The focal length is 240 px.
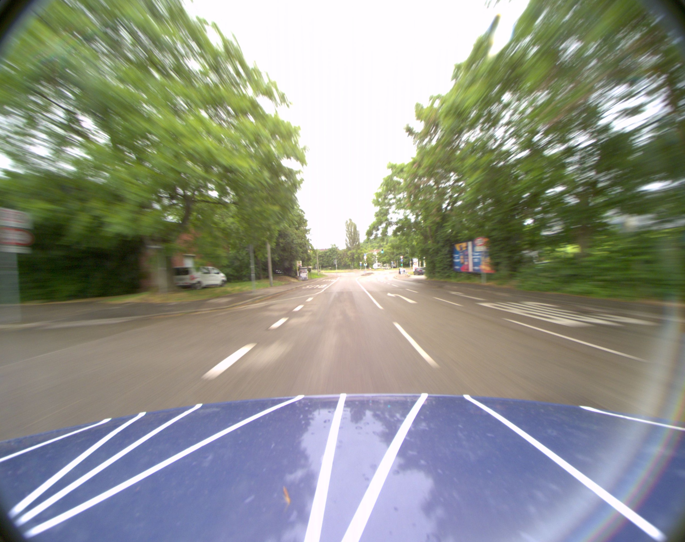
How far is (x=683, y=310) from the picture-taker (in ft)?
21.2

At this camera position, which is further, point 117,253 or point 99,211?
point 117,253

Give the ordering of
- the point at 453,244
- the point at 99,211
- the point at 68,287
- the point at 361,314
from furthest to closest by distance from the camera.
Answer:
1. the point at 453,244
2. the point at 68,287
3. the point at 99,211
4. the point at 361,314

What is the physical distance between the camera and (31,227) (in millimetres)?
9817

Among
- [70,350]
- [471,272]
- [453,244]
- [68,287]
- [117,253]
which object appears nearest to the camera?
[70,350]

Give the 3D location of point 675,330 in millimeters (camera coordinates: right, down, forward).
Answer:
(7748, 1328, 5613)

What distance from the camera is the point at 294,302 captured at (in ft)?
41.7

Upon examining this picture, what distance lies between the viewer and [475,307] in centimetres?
958

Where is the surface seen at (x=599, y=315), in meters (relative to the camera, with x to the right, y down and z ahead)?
(7.89, 1.29, 7.43)

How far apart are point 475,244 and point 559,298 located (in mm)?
6772

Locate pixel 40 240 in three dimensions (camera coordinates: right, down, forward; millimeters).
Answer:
(-14579, -1597, 11555)

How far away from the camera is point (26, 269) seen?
11.6 meters

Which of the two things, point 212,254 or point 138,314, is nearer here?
point 138,314

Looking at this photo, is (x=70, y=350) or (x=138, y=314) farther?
(x=138, y=314)

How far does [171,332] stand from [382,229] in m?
26.8

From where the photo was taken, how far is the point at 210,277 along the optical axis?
782 inches

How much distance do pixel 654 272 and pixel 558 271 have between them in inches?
121

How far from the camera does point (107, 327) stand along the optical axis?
790 centimetres

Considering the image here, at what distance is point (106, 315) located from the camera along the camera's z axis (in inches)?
370

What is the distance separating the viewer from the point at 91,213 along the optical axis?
10169mm

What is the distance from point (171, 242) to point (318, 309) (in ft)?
26.8

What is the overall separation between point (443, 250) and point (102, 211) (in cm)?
2455

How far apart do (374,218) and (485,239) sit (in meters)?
15.6
